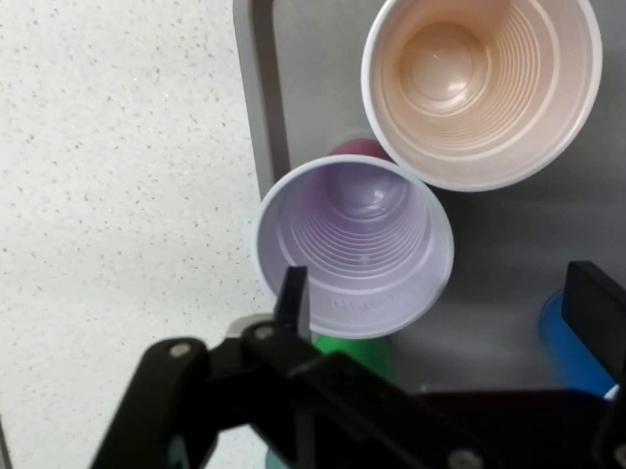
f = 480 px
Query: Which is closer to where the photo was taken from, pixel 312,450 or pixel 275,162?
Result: Pixel 312,450
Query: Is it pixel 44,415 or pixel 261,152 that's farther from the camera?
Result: Pixel 44,415
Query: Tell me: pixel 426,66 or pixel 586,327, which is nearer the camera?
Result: Pixel 586,327
